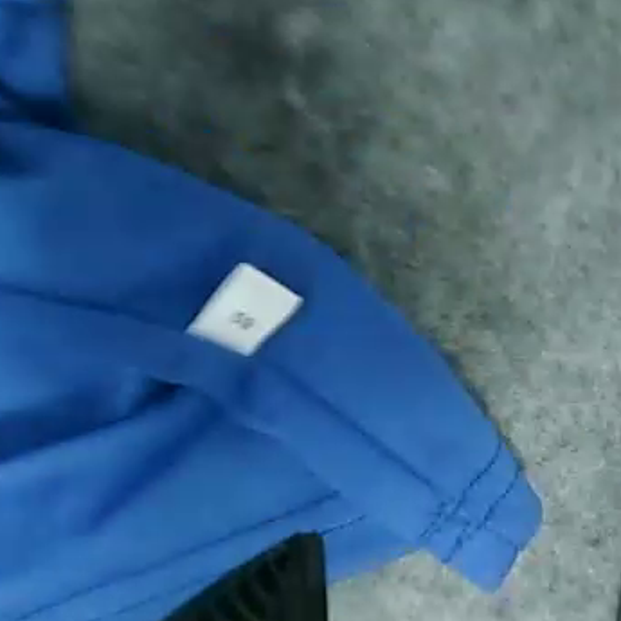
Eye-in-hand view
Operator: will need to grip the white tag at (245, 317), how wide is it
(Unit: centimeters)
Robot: 1.3
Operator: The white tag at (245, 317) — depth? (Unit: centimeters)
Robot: 15.8
